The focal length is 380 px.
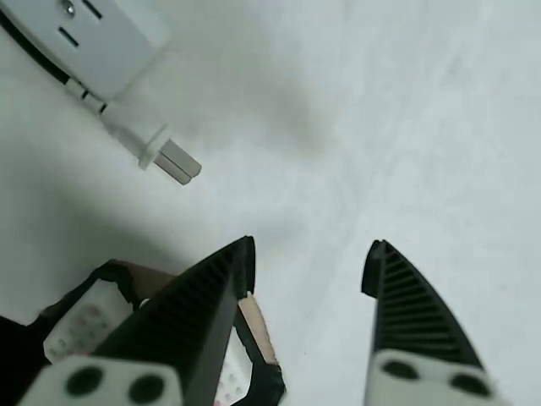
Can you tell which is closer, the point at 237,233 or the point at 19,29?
the point at 19,29

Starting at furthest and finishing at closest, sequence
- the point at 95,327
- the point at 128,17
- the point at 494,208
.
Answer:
1. the point at 95,327
2. the point at 494,208
3. the point at 128,17

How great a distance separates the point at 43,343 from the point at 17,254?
0.055 m

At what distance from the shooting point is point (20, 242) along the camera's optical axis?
0.595 feet

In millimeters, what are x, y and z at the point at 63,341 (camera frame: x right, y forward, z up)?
(-107, 190, -68)

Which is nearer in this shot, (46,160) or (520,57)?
(520,57)

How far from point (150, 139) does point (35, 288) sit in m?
0.121

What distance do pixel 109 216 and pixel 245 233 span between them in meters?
0.061

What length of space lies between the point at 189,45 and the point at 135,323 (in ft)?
0.309

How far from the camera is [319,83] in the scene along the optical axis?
0.137m

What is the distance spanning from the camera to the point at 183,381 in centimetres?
7.5

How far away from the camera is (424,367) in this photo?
0.075 meters

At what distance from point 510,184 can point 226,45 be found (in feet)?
0.399

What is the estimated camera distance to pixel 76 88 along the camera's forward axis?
12.6cm

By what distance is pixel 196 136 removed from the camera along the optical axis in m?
0.150

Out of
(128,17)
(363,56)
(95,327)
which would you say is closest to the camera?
(128,17)

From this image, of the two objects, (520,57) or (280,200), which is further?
(280,200)

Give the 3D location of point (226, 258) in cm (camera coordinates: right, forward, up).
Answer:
(-1.7, 12.1, -1.7)

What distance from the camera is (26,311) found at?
0.203 meters

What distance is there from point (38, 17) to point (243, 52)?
62mm

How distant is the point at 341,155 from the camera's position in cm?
15.0

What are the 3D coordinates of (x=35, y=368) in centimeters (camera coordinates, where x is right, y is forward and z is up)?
(-13.4, 21.0, -9.1)

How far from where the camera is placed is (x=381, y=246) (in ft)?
0.402
